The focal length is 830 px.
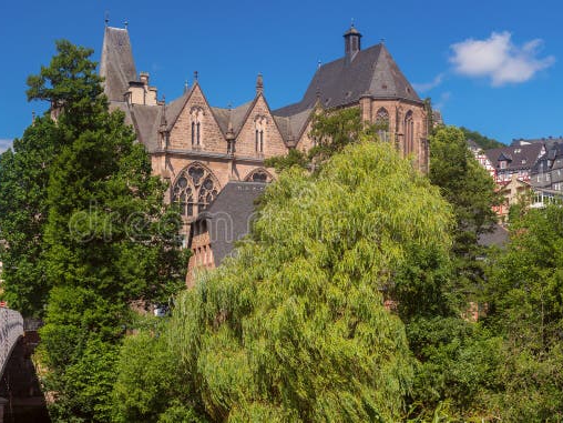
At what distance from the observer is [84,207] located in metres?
34.5

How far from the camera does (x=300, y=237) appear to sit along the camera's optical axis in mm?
24099

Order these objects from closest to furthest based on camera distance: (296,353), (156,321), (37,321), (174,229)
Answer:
(296,353), (156,321), (174,229), (37,321)

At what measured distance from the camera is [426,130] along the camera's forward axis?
70.1m

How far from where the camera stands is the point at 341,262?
23.7m

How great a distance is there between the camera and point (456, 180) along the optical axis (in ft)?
128

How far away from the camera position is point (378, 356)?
2236cm

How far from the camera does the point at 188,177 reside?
198 ft

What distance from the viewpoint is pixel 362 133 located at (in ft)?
123

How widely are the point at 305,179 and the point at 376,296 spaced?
8.17m

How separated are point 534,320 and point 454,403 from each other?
4.50 m

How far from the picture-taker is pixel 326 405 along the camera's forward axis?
70.2 ft

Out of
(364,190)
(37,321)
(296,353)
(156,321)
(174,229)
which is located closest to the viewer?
(296,353)

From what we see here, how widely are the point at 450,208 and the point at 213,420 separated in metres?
10.7

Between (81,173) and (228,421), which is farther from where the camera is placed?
(81,173)

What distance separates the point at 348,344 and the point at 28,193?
2165 centimetres

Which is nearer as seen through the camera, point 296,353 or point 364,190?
point 296,353

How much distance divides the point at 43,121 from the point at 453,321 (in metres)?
22.5

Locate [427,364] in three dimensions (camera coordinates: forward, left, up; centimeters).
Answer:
(2495, -434, -456)

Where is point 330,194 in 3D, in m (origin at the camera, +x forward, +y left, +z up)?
(25.32, -1.50, 0.51)

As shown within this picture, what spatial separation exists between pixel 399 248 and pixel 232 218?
17.1 m

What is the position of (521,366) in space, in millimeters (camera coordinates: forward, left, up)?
(25628, -7297, -4728)

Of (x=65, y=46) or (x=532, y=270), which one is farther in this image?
(x=65, y=46)
